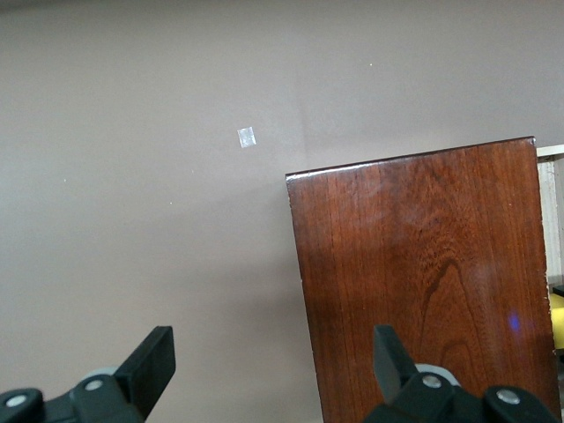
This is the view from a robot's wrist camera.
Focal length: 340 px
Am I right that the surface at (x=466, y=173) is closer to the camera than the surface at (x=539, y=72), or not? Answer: Yes
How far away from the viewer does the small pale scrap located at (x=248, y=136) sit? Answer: 55.8 cm
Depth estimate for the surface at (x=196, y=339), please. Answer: 59.0 cm
